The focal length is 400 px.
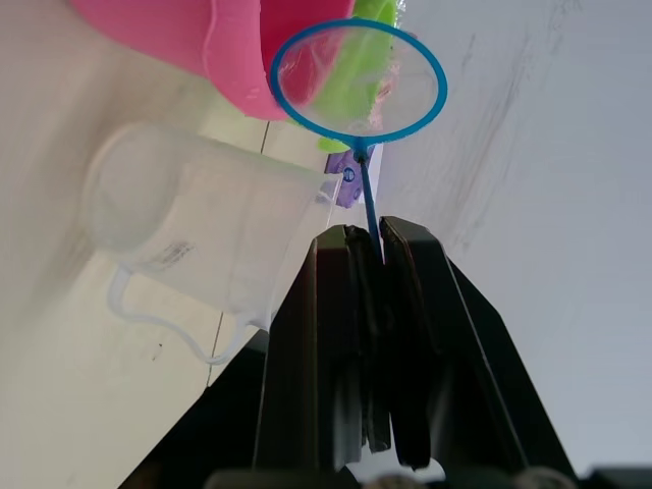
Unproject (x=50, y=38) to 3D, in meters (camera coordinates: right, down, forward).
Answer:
(-0.117, -0.086, 0.168)

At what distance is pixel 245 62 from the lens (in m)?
0.14

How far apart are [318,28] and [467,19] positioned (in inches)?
25.94

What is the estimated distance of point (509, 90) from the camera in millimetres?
713

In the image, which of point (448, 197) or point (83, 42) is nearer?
point (83, 42)

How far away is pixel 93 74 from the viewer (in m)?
0.19

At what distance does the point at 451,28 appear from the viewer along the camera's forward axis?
2.338 ft

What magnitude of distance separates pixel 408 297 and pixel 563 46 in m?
0.80

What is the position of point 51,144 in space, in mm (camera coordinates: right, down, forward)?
(-130, -45, 187)

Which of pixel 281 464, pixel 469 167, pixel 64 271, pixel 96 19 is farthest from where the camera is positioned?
pixel 469 167

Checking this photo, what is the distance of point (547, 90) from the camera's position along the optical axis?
693 millimetres

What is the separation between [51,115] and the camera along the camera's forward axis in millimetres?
181

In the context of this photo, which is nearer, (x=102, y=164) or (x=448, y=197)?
(x=102, y=164)

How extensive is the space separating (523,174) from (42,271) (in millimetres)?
747

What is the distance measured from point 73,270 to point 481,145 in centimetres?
70.2

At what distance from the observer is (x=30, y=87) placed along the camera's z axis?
0.17 m

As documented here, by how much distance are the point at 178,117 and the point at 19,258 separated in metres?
0.12

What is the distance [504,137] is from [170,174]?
0.68 metres

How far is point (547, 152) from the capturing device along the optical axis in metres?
0.72

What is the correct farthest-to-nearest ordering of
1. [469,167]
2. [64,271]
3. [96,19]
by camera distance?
[469,167] → [64,271] → [96,19]

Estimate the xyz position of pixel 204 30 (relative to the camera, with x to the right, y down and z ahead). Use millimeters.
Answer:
(-39, -68, 128)

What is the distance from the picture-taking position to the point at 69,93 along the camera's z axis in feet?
0.61

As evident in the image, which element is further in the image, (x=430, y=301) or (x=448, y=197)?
(x=448, y=197)
